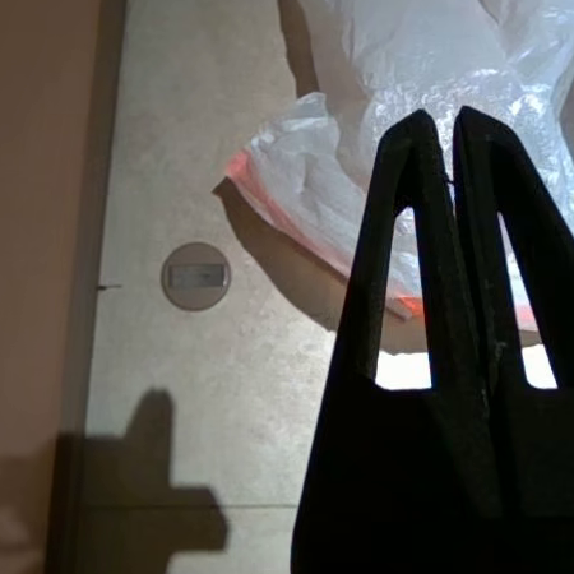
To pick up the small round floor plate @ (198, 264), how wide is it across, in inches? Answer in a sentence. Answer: The true width of the small round floor plate @ (198, 264) is 2.4 inches.
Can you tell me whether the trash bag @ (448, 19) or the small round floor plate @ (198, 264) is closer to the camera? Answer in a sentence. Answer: Of the trash bag @ (448, 19) and the small round floor plate @ (198, 264), nearest the camera position is the trash bag.
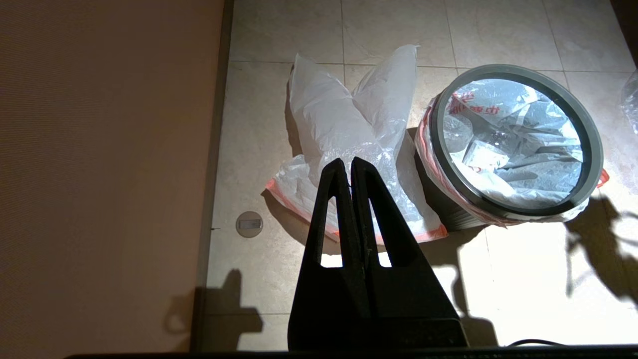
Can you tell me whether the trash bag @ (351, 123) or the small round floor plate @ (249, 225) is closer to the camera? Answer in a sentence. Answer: Of the trash bag @ (351, 123) and the small round floor plate @ (249, 225), nearest the camera position is the trash bag.
